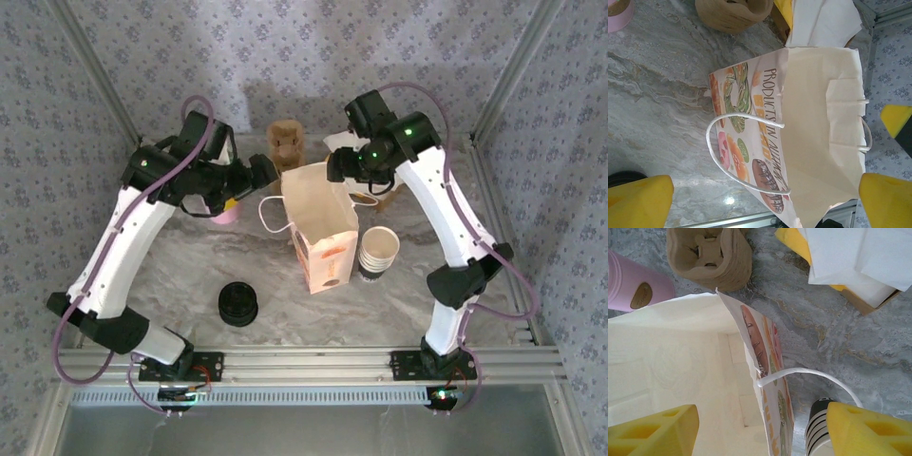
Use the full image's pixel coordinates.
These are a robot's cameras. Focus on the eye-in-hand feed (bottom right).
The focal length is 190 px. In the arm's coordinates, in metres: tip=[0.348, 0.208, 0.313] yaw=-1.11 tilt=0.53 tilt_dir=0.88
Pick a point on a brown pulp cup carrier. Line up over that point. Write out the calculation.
Brown pulp cup carrier: pixel (710, 256)
Going straight down, the gripper lands at: (795, 364)
Offset right in the image: about -0.131 m
Offset up in the image: about 0.190 m
Image right, in the arm's axes = (cos(yaw), sin(yaw)) = (cos(-1.11), sin(-1.11)) = (0.445, -0.896)
Image up, in the arm's axes = (-sin(yaw), cos(yaw)) = (0.896, 0.445)
Move = offset right * image right + offset up * image up = -0.131 * (0.445, -0.896) + 0.190 * (0.896, 0.445) = (0.112, 0.202) m
Target = tip + move = (0.348, 0.208) + (0.112, 0.202) = (0.460, 0.410) m
Length of the move = sqrt(0.112^2 + 0.202^2) = 0.231 m
Already lined up (within 0.02 m)? 0.231 >= 0.02, so no
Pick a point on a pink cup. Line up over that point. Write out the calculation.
Pink cup: pixel (632, 285)
Going straight down, the gripper lands at: (795, 364)
Offset right in the image: about -0.277 m
Offset up in the image: about 0.150 m
Image right, in the arm's axes = (cos(yaw), sin(yaw)) = (cos(-1.11), sin(-1.11)) = (0.445, -0.896)
Image up, in the arm's axes = (-sin(yaw), cos(yaw)) = (0.896, 0.445)
Move = offset right * image right + offset up * image up = -0.277 * (0.445, -0.896) + 0.150 * (0.896, 0.445) = (0.011, 0.315) m
Target = tip + move = (0.348, 0.208) + (0.011, 0.315) = (0.359, 0.523) m
Length of the move = sqrt(0.011^2 + 0.315^2) = 0.315 m
Already lined up (within 0.02 m)? 0.315 >= 0.02, so no
